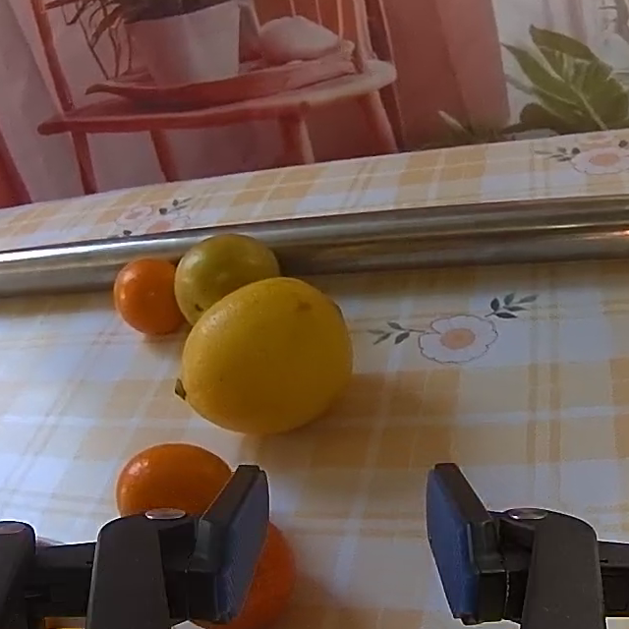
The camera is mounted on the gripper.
11 centimeters wide hole, the large lemon seen at (268, 356) pass or not
True or false?
=> True
